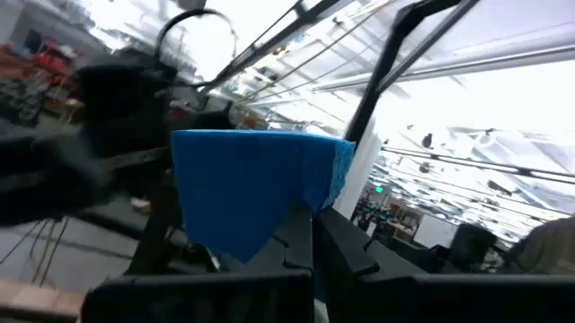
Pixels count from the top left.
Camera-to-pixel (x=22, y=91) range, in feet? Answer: Approximately 13.7ft.
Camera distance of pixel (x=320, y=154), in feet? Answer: Approximately 0.3ft.
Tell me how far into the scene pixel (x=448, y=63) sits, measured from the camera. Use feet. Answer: Approximately 8.6ft.
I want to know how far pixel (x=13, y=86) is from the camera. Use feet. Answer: Approximately 13.5ft.
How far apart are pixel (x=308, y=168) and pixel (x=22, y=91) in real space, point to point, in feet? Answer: Approximately 18.8ft.
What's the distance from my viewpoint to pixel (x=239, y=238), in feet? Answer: Approximately 0.4ft.
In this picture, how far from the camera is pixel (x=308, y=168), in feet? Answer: Approximately 0.3ft.
